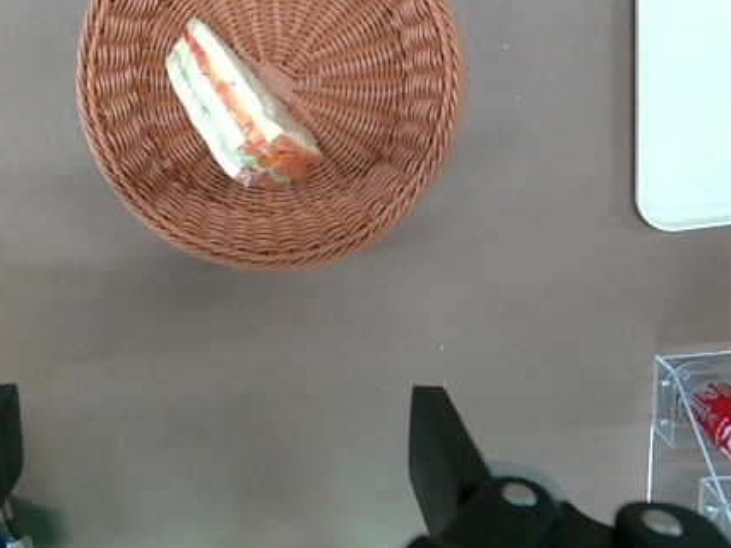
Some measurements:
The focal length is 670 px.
In the left-right direction, the basket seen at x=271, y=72 is displaced from the claw by fifteen millimetres to the right.
The sandwich is at a depth of four hundred fifty-nine millimetres.
The basket lies ahead of the gripper tips, along the gripper axis, by three hundred ninety-four millimetres.
To bring the jaws onto the sandwich vertically in the wrist view, the gripper should travel fifty-seven millimetres up.
